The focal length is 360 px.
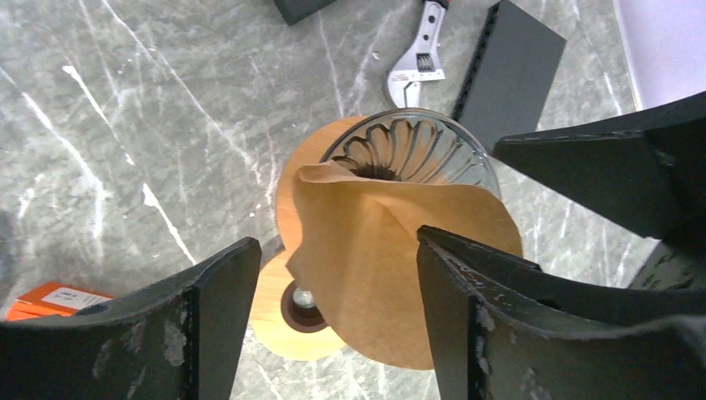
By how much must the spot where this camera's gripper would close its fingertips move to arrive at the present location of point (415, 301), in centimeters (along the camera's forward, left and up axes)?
(0.5, -3.4, -2.5)

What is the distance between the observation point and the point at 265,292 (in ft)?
1.12

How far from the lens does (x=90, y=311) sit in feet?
0.25

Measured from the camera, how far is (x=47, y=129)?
297mm

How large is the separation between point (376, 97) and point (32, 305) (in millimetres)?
343

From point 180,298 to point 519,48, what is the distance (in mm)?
441

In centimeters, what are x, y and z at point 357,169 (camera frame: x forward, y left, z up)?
(18.4, -0.3, 1.7)

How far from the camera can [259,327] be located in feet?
1.13

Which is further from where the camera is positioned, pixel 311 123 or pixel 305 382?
pixel 305 382

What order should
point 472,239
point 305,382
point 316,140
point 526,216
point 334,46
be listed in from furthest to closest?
point 526,216
point 305,382
point 334,46
point 316,140
point 472,239

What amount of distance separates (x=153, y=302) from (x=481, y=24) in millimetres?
449

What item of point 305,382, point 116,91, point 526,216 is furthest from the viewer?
point 526,216

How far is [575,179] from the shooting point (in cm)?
15.8

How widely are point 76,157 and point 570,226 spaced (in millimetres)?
571

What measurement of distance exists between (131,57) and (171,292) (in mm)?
308

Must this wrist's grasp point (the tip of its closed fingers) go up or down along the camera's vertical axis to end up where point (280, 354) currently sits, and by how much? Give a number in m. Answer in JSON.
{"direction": "down", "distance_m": 0.133}

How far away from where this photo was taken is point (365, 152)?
0.18 metres

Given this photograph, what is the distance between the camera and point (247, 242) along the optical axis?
13.7cm

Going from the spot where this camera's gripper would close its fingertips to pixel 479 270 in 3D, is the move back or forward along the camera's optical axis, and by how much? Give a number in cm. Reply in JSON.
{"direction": "back", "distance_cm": 3.5}

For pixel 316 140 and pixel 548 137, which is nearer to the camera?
pixel 548 137

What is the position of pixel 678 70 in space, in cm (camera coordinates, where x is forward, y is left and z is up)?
(48.8, -44.7, 18.0)

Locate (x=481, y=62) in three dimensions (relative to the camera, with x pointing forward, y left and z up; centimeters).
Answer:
(39.3, -14.2, 15.4)

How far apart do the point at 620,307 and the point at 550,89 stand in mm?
455

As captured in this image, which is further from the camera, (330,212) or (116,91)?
(116,91)

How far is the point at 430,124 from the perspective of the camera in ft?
0.59

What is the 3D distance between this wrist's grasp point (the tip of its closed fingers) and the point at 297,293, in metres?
0.24

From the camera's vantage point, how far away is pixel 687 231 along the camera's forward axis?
0.14 m
